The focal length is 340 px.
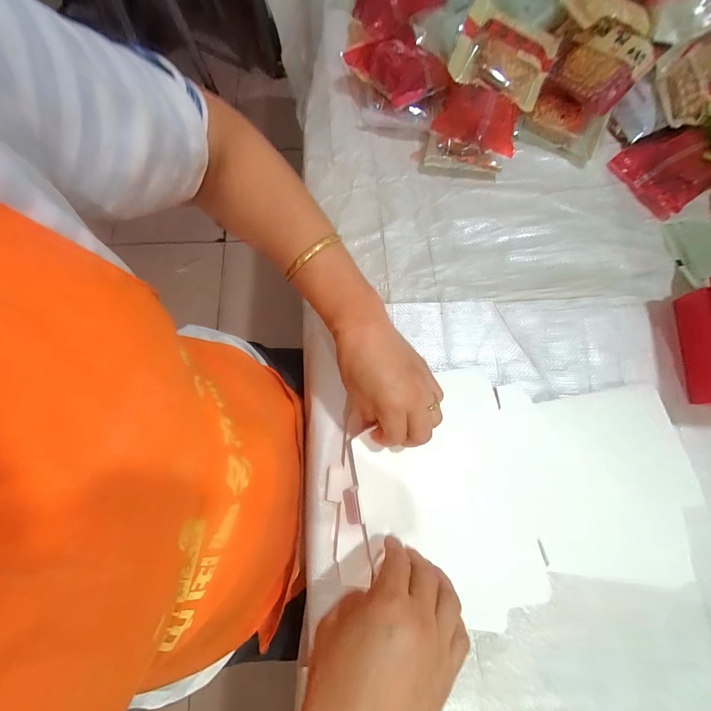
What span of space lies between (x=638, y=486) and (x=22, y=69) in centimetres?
55.9

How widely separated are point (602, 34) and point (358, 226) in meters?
0.37

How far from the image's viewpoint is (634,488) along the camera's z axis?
0.35 metres

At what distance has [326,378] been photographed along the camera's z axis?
0.40m

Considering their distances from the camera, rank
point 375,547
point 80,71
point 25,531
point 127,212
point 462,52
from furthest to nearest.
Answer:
point 462,52 > point 375,547 > point 127,212 > point 80,71 > point 25,531

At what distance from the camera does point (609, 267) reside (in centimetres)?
41.7

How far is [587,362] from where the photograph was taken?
0.39 meters

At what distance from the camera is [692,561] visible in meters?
0.33

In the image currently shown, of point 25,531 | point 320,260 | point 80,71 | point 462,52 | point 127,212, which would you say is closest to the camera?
point 25,531

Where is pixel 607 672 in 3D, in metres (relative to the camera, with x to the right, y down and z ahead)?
(0.234, 0.295, 0.312)

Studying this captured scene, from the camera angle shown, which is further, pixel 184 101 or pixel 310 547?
pixel 310 547

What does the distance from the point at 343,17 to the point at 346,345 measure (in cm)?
63.3

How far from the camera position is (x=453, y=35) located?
18.02 inches

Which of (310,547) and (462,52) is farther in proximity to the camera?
(462,52)

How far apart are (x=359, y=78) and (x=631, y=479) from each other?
62.7cm

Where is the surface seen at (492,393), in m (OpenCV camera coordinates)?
(0.155, 0.043, 0.378)

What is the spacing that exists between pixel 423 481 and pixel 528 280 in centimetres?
27.5

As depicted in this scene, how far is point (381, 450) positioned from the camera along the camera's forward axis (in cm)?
35.5

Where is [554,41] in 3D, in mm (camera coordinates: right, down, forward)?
(258, -407, 434)

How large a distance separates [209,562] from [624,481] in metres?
0.41

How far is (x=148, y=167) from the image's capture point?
0.703 feet

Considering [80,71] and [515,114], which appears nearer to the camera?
[80,71]

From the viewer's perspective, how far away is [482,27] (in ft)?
1.39
